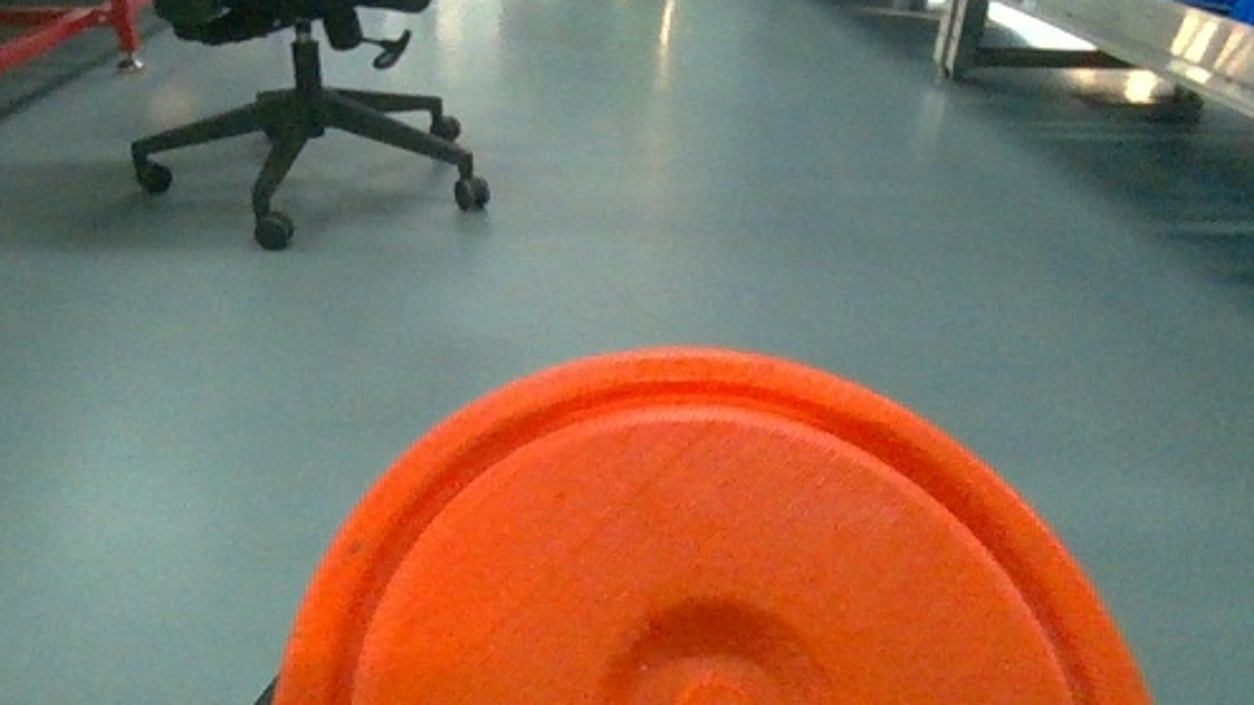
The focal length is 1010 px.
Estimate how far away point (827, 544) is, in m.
0.063
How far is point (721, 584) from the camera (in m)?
0.064
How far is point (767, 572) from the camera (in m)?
0.064
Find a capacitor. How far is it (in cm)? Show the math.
Position in the image: (719, 627)
Opposite edges: (284, 663), (1133, 663)
Span in the image = 1133 - 284 = 849 px
True span ≈ 5.4 cm
Depth = focal length · true span / span in the image = 1010 · 5.4 / 849 = 6.4 cm
